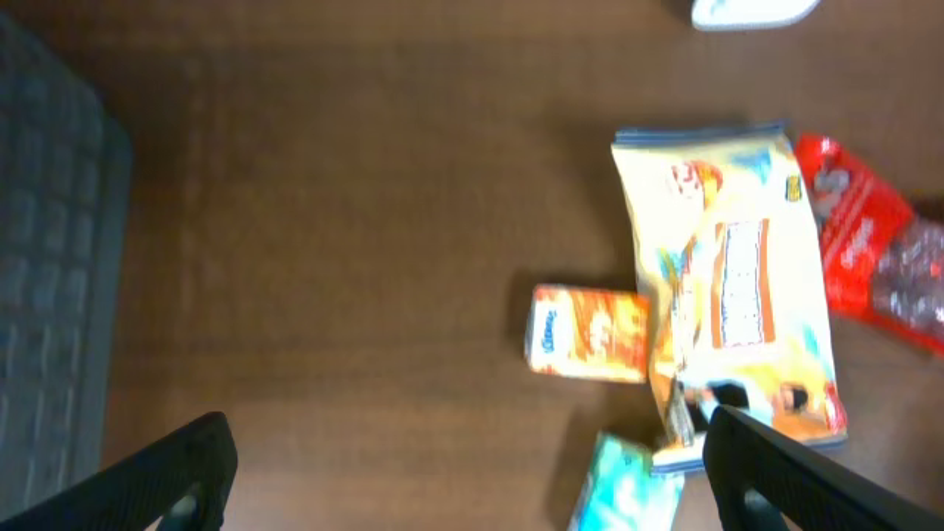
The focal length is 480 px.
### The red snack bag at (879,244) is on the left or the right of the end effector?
right

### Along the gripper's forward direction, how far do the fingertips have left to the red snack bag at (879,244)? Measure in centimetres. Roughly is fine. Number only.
20

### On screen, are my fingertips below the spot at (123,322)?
yes

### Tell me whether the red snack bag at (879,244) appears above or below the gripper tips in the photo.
above

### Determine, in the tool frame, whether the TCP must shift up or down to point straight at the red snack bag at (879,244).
down

